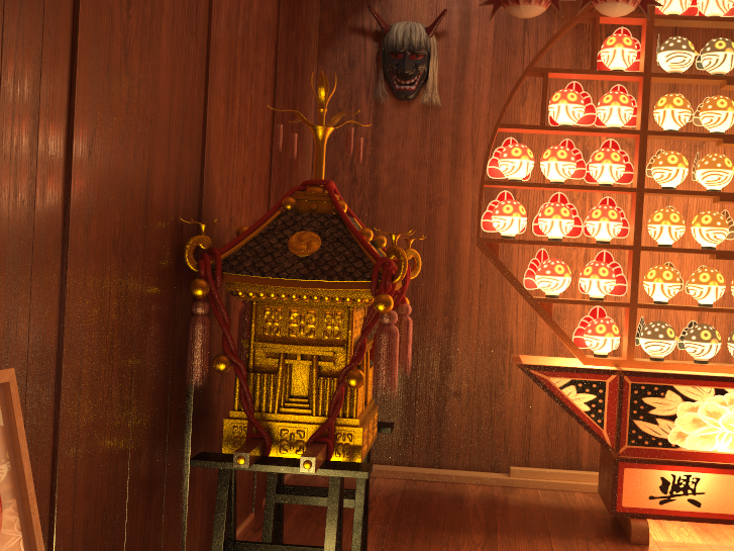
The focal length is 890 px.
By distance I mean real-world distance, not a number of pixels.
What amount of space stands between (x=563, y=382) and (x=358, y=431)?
114 cm

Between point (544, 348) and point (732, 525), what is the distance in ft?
3.53

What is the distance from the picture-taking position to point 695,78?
3.31 m

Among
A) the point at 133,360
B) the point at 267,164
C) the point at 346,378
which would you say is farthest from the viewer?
the point at 267,164

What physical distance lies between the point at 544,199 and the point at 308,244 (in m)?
1.86

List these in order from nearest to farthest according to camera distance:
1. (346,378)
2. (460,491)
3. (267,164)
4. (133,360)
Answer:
(133,360) → (346,378) → (267,164) → (460,491)

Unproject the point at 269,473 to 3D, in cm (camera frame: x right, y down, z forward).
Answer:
(-31, 63, 289)

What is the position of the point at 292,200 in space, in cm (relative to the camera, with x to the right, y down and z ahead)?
(-21, -21, 252)

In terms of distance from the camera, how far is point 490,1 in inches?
129

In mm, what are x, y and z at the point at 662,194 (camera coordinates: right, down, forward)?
(1139, -311, 3371)

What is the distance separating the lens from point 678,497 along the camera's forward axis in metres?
3.22

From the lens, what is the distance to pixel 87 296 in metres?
1.82

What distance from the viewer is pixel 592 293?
11.1 ft

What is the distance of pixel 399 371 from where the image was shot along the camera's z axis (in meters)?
2.81

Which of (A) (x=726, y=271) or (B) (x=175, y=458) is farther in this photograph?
(A) (x=726, y=271)

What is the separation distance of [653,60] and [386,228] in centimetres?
143

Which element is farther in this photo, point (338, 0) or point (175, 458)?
point (338, 0)

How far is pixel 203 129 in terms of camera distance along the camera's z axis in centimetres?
252

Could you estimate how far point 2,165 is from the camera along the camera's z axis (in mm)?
1501

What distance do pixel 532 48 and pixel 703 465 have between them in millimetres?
1962

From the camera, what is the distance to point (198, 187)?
251cm

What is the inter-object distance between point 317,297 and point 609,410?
1396 millimetres
